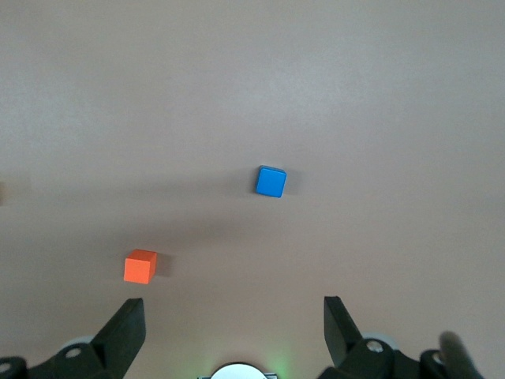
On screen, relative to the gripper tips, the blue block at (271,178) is higher.
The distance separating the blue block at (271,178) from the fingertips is 42.5 cm.
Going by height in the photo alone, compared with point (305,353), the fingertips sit higher.
